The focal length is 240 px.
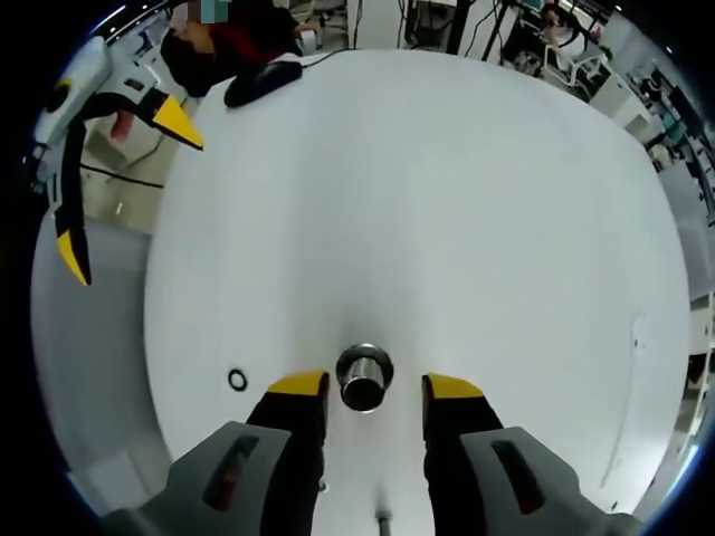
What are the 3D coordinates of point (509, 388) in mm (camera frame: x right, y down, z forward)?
(115, 91, 149)

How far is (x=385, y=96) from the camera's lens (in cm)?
21.0

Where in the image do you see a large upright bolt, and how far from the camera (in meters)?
(364,364), 0.119 meters

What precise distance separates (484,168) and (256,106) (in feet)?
0.879

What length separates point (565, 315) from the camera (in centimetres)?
15.9

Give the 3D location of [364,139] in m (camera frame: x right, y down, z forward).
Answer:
(-0.001, -0.126, 0.196)

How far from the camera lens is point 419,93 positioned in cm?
21.2

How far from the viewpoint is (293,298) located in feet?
0.547

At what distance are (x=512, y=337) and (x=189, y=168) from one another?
366 millimetres

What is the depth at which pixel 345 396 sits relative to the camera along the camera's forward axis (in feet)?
0.299

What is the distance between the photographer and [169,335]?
16.0 centimetres

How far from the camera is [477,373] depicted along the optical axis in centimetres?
15.3

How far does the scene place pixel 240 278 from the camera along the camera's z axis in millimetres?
170

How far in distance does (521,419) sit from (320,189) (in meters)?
0.261

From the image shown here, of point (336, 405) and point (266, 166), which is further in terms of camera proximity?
point (266, 166)

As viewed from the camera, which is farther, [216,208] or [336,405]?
[216,208]

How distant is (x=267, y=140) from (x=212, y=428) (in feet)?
0.916

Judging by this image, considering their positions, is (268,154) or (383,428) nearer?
(383,428)
